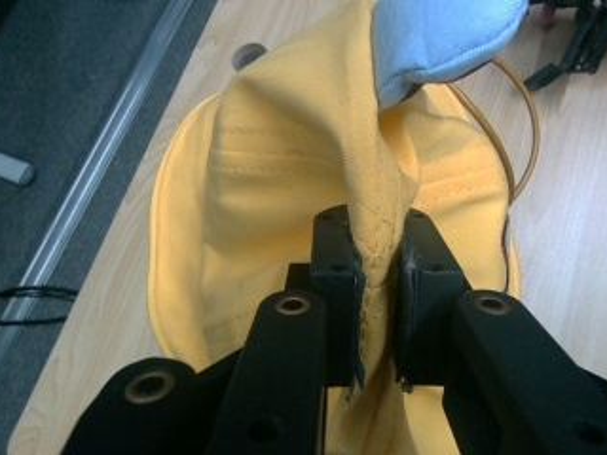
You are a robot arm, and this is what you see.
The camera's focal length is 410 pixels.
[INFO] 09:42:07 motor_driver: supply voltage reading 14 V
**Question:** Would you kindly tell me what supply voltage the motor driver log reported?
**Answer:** The log reported a supply voltage of 14 V.

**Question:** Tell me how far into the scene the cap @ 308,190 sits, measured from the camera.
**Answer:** The depth is 13.5 centimetres.

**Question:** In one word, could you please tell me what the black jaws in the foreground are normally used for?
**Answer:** Gripping

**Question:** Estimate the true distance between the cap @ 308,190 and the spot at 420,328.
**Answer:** About 6.7 centimetres.

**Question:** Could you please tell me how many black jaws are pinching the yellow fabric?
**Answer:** Two black jaws are pinching the yellow fabric.

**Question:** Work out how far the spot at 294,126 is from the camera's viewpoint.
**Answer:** The spot at 294,126 sits about 12.1 centimetres away.

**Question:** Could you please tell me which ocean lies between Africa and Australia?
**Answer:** The Indian Ocean

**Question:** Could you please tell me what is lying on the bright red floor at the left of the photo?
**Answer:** The floor at the left is actually dark grey rather than bright red, and some thin black cables can be seen there.

